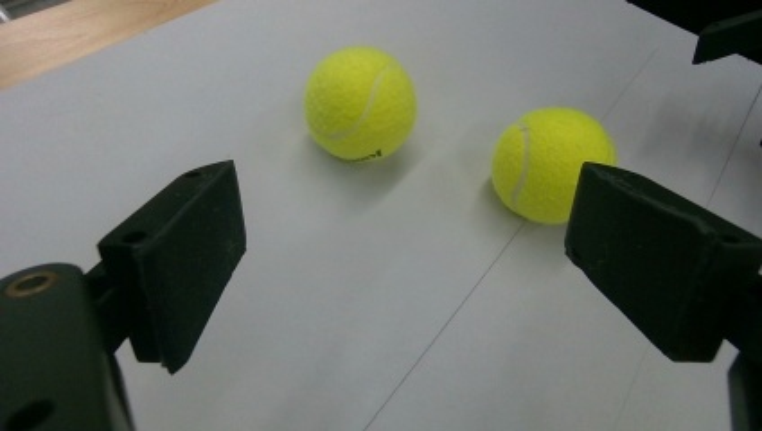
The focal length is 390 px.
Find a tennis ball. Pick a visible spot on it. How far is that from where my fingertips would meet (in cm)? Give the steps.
Where the fingertips would meet: pixel (398, 198), depth ≈ 10.8 cm
Tennis ball: pixel (556, 139), depth ≈ 20.0 cm
Ahead = object depth - fingertip depth = 20.0 - 10.8 = 9.2 cm
Right of the fingertips ≈ 8.5 cm
Down from the fingertips ≈ -3.5 cm
Total distance = sqrt(ahead^2 + right^2 + down^2) = sqrt(9.2^2 + 8.5^2 + (-3.5)^2) = 13.0 cm
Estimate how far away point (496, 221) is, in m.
0.24
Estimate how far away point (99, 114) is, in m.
0.25
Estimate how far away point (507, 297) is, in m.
0.22
